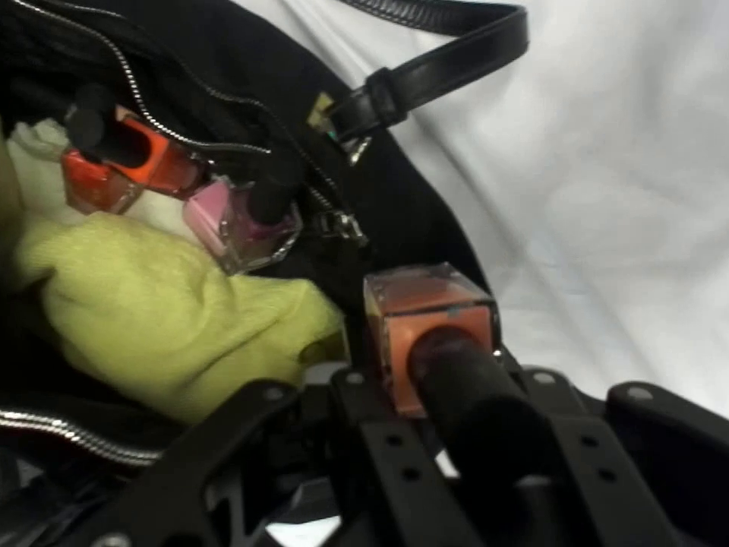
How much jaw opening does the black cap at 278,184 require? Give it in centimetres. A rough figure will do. 2 cm
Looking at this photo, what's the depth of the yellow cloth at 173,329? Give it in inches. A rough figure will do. 11 in
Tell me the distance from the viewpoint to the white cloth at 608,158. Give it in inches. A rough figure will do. 11 in
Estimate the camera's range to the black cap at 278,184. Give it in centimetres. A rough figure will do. 24 cm
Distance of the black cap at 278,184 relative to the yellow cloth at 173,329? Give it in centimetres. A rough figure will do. 9 cm
